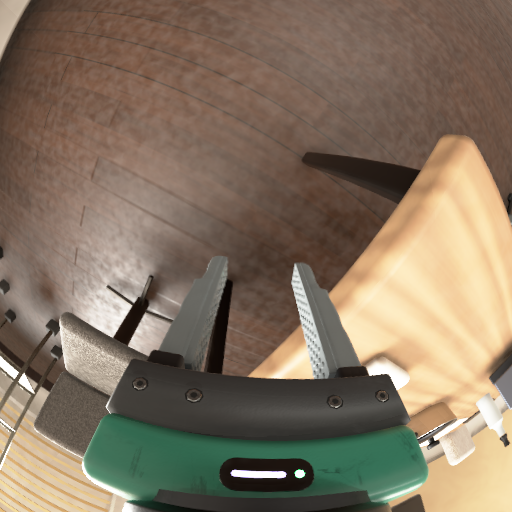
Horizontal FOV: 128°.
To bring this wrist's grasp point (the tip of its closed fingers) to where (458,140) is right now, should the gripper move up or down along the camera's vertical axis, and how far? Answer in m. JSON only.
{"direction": "up", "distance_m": 0.117}

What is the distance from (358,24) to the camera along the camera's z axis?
1.771 feet

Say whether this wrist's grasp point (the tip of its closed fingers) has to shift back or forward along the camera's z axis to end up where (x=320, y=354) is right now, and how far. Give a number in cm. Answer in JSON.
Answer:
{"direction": "back", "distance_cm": 8.2}

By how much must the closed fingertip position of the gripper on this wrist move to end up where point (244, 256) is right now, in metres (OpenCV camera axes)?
(-0.054, -0.008, 0.853)

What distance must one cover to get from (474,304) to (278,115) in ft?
2.750

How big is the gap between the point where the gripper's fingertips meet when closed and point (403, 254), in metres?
0.127

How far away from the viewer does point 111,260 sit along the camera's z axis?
102.2 cm

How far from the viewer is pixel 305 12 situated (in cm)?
53.3

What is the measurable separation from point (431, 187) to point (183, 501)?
23.9 centimetres

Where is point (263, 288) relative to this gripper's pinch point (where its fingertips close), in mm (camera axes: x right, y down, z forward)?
(33, 146, 932)

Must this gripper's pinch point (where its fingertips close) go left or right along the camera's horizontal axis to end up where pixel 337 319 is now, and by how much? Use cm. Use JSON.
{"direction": "right", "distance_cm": 3.6}

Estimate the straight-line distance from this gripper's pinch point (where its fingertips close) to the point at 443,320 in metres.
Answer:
0.248

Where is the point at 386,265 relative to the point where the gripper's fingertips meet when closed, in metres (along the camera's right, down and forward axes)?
(0.113, -0.002, 0.014)

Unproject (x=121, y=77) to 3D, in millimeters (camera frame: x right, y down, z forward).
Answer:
(-563, -747, 639)

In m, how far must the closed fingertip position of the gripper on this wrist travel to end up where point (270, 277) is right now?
0.911

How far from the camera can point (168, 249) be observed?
100.0 cm

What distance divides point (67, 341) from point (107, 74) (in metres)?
1.102

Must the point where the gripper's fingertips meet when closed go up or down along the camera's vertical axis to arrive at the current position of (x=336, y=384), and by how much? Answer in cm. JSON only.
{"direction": "down", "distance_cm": 2.6}

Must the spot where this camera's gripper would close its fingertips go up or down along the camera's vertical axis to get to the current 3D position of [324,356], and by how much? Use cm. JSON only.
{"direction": "down", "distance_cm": 2.9}

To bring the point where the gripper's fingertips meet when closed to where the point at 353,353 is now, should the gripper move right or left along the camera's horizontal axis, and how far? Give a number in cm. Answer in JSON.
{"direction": "right", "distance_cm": 3.6}
